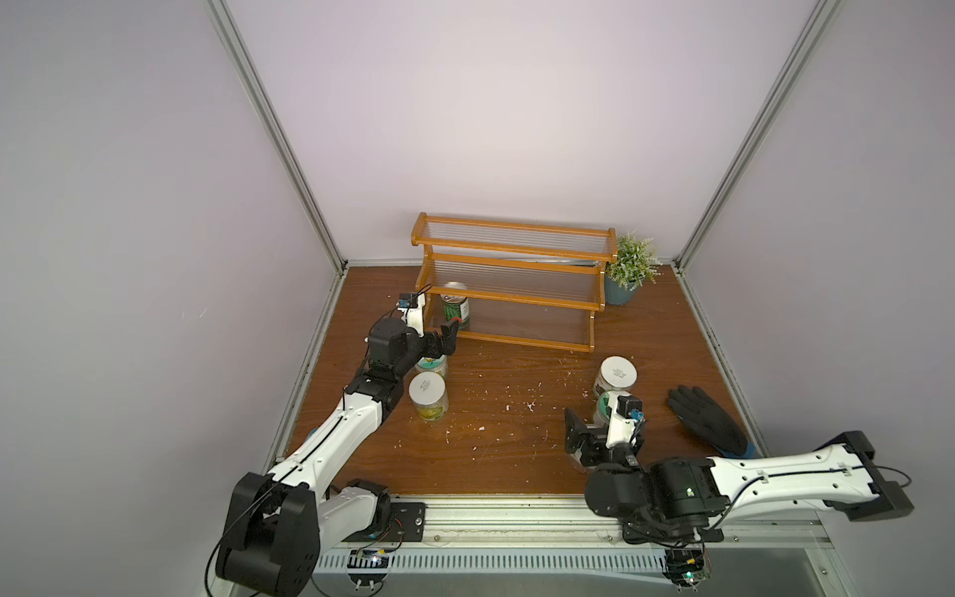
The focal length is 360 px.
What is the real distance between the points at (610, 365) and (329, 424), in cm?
63.4
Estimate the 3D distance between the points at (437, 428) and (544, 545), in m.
0.335
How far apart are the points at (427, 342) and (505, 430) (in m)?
0.315
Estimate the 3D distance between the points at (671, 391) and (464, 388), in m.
0.529
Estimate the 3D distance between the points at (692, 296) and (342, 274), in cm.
118.1
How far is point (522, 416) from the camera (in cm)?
89.3
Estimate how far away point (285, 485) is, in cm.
42.9
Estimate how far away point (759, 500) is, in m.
0.466
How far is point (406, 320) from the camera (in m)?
0.720
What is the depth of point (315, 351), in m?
1.073
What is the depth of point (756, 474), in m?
0.476
